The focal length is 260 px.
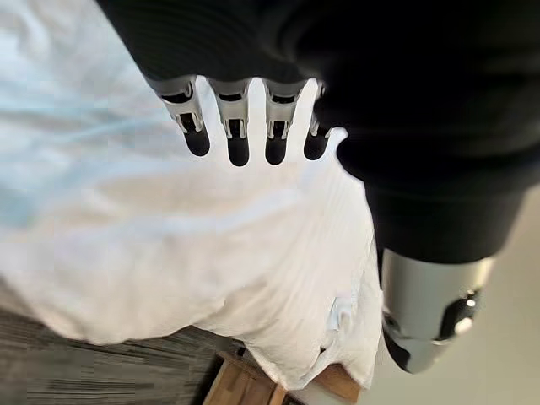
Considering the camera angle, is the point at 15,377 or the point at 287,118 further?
the point at 15,377

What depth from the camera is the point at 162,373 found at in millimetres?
1025

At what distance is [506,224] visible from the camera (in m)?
0.07

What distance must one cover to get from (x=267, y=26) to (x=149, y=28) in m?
0.03

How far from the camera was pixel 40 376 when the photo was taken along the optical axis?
0.65m

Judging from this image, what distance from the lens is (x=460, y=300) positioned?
0.306 ft

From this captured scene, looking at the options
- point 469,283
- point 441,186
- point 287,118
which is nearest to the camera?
point 441,186

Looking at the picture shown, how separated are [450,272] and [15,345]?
2.840 feet

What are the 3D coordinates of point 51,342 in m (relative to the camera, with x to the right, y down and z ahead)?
(-0.562, 0.314, 0.659)

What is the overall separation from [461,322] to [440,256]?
0.04 meters

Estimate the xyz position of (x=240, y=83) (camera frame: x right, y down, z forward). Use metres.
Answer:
(-0.016, -0.060, 0.118)

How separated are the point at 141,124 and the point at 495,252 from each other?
0.26m

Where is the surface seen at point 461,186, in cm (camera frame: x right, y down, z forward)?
(4.5, -0.8, 6.4)

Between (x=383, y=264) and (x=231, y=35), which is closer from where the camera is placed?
(x=231, y=35)

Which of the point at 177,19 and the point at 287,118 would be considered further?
the point at 287,118

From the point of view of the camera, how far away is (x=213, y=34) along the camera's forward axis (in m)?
0.07

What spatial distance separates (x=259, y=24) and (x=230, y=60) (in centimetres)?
1.8

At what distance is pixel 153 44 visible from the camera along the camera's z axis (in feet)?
0.25

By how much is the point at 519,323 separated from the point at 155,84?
5.434ft

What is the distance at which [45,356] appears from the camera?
2.145ft

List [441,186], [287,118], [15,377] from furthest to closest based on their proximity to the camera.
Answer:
[15,377] > [287,118] > [441,186]

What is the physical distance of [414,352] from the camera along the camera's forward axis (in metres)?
0.12

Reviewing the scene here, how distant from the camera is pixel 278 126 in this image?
164mm
